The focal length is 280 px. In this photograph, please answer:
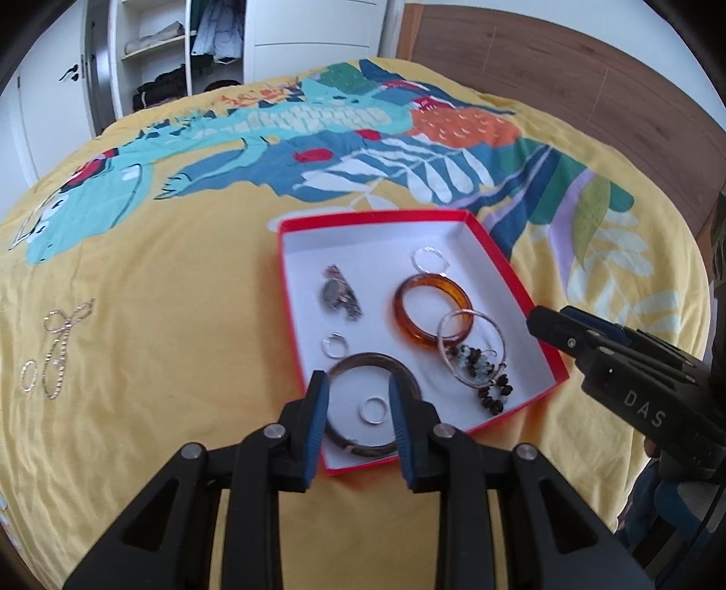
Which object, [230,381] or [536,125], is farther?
[536,125]

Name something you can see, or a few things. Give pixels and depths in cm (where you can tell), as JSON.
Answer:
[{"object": "twisted silver hoop", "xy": [429, 260]}, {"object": "yellow bed", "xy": [159, 272], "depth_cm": 22.7}, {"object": "red box", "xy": [503, 266], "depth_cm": 24.7}, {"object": "dark bangle", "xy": [373, 404]}, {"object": "watch", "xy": [338, 293], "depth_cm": 23.5}, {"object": "dark beaded bracelet", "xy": [492, 390]}]

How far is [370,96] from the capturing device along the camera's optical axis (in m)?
0.619

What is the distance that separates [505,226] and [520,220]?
0.049 m

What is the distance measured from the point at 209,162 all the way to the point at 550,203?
1.789 ft

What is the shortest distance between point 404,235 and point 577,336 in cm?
20.8

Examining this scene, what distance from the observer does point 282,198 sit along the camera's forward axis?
0.302 meters

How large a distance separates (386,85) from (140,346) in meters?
0.854

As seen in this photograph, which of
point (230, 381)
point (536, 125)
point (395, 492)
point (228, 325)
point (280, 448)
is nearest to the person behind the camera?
point (280, 448)

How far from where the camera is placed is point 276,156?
14.71 inches

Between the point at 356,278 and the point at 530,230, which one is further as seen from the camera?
the point at 530,230

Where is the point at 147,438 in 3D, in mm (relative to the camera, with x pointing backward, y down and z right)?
(-144, 97, -156)

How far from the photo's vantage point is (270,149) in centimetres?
38.9

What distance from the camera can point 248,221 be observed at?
27.6cm

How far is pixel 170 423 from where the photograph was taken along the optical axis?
0.155 meters

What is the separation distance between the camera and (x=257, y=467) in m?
0.060

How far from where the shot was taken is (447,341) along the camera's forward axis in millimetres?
213

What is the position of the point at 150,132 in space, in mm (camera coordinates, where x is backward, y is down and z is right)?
(-440, -429, -517)
